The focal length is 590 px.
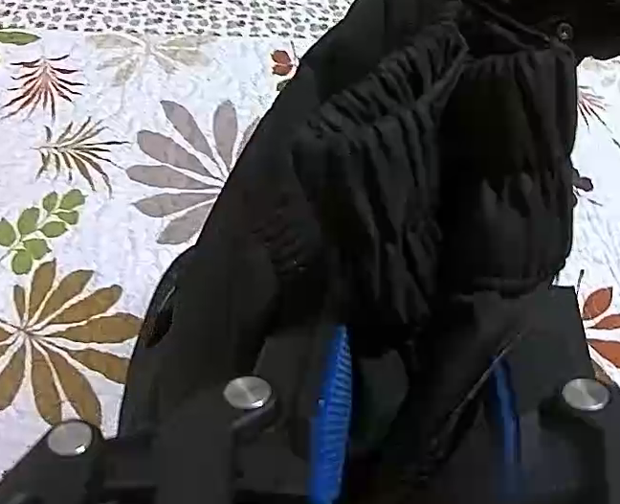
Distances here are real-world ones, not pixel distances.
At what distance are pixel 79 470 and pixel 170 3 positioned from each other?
0.681 meters

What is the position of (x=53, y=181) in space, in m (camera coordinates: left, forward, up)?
(0.232, 0.492, 0.053)

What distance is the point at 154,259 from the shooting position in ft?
1.535

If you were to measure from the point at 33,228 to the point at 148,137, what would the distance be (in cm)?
14.8

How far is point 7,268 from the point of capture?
0.433 m

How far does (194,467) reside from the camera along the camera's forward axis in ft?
0.234

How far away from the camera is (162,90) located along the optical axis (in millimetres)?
580

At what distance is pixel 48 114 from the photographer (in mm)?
541

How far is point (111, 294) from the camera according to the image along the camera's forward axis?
17.33 inches

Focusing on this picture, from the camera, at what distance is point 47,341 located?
0.405 metres

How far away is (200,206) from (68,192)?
121mm

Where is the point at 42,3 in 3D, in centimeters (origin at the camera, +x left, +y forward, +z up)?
(34.0, 62.2, 28.1)

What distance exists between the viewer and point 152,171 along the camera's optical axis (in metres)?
0.520

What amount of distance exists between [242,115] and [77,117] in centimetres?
16.9

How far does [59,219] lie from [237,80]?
243mm

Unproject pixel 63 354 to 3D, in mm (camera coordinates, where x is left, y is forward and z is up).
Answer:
(181, 403, -80)

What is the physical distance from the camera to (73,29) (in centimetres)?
61.0
